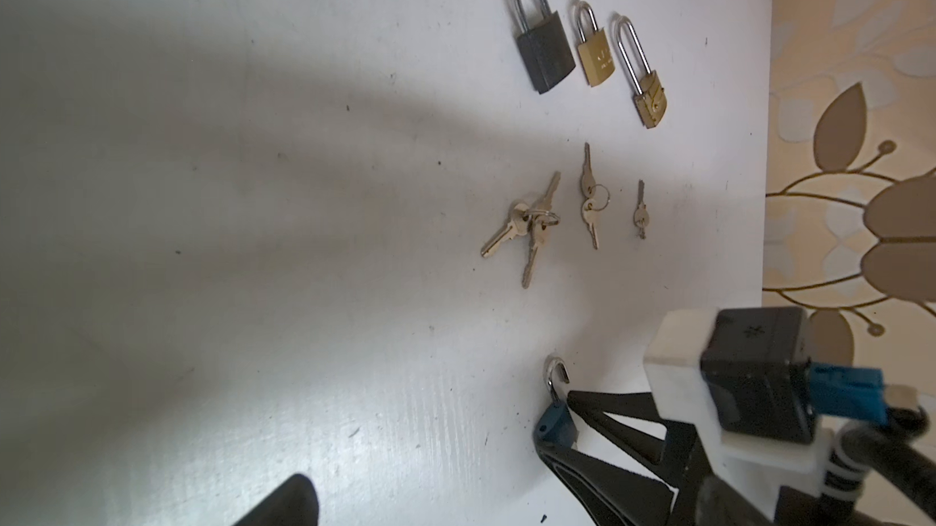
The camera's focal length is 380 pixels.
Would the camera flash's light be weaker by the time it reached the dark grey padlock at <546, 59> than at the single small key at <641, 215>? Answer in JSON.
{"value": "no"}

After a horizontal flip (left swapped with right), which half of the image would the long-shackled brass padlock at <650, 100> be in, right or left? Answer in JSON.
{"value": "left"}

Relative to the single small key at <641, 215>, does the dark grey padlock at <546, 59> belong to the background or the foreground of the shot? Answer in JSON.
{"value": "the foreground"}

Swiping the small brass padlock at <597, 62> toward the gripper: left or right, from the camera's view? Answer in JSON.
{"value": "left"}

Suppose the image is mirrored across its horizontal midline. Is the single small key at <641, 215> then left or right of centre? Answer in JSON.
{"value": "right"}

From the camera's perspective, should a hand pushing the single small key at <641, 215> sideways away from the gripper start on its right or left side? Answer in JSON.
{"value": "left"}

